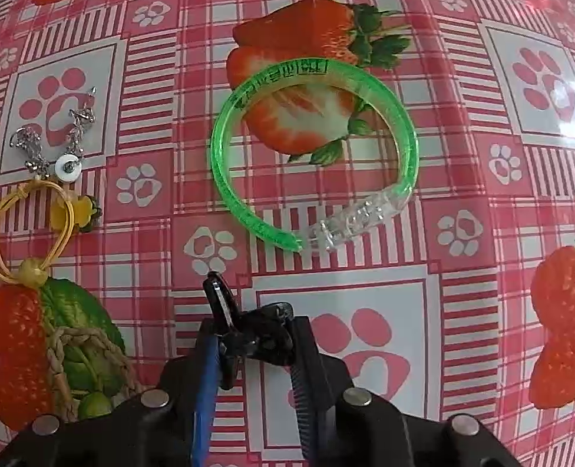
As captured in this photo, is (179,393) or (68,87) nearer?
(179,393)

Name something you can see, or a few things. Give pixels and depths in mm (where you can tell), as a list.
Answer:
- small black clip (243,326): 116 mm
- silver chain (79,125)
- green bangle (314,155)
- yellow cord bracelet (27,225)

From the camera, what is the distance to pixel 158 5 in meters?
0.15

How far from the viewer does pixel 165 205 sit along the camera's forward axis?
0.442 ft

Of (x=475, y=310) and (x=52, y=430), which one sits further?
(x=475, y=310)

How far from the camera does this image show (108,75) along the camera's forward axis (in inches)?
5.66

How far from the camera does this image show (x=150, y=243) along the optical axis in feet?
0.43

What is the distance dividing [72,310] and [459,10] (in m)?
0.23

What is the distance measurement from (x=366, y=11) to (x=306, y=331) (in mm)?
146

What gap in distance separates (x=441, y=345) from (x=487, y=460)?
0.07 metres

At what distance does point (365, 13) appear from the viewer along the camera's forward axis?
0.485ft

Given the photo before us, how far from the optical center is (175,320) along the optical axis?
0.420 ft

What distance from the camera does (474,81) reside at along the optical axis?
0.14m

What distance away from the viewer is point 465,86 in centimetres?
14.2

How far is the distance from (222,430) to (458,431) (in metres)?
0.09

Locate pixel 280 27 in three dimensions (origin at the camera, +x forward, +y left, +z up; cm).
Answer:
(14.7, 0.1, 9.4)

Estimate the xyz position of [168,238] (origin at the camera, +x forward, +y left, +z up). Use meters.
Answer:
(0.133, 0.045, -0.002)
